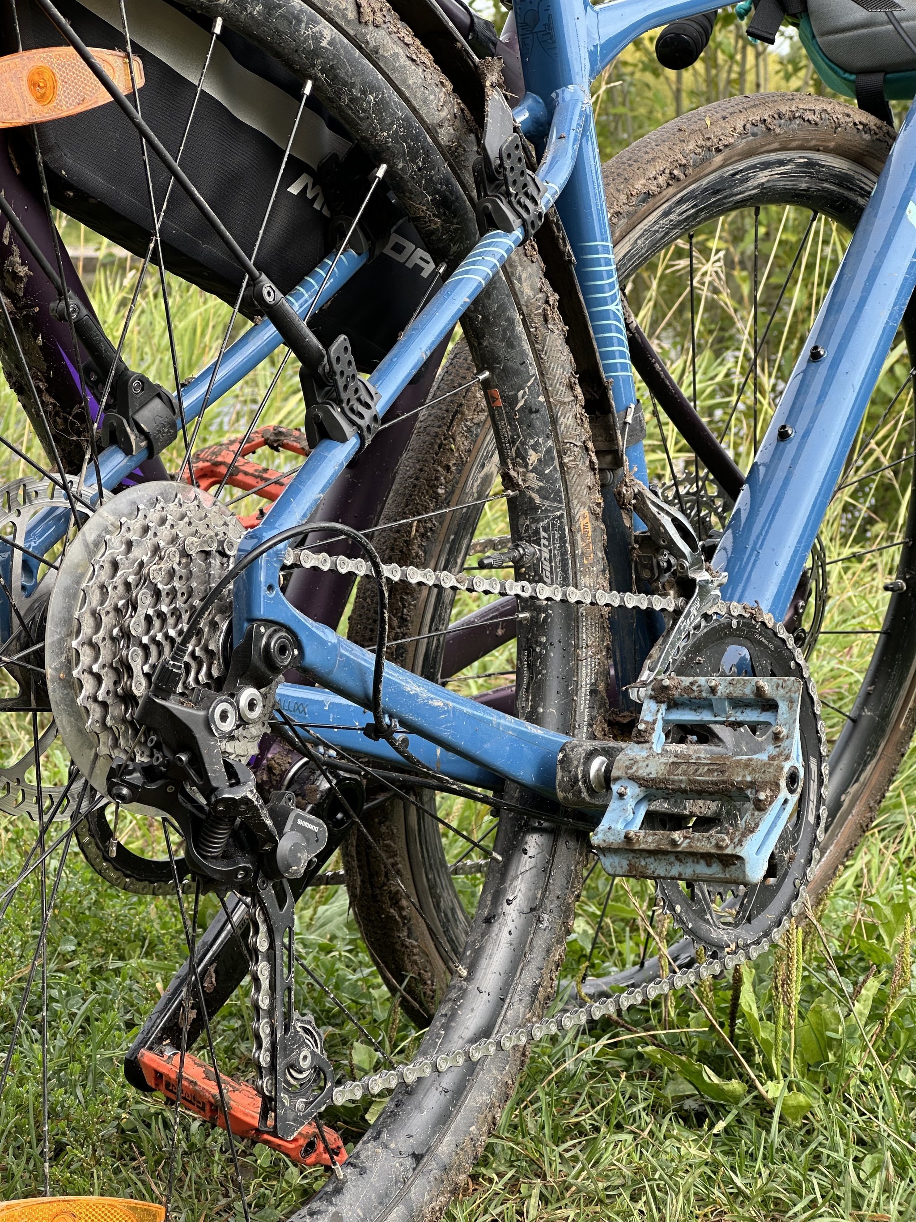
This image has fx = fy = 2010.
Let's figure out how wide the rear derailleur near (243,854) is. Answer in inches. 2.8 inches
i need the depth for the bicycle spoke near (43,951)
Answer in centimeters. 90.3 centimeters
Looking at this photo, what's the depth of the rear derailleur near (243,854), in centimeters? 87.2 centimeters
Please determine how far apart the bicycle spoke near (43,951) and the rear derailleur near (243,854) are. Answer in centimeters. 10.9 centimeters
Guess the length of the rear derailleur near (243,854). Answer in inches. 8.4 inches
